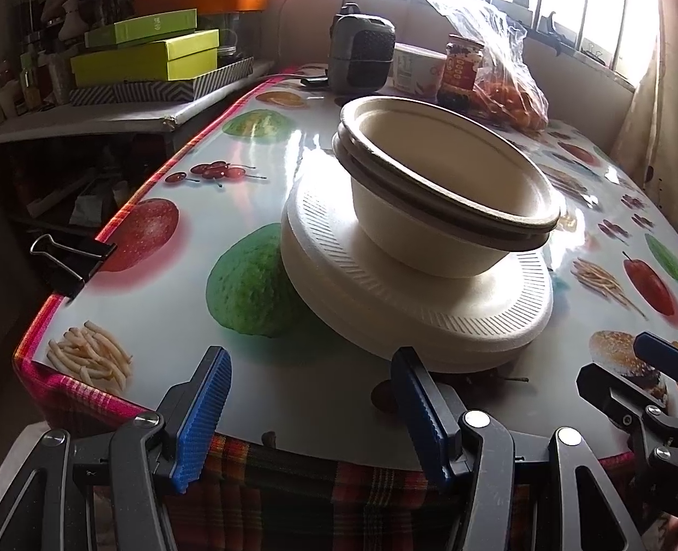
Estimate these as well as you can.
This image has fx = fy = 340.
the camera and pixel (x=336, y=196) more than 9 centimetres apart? yes
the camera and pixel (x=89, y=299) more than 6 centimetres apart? yes
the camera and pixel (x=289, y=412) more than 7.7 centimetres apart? yes
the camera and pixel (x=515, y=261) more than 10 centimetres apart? yes
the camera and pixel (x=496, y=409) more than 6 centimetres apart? yes
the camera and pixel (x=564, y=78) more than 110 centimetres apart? no
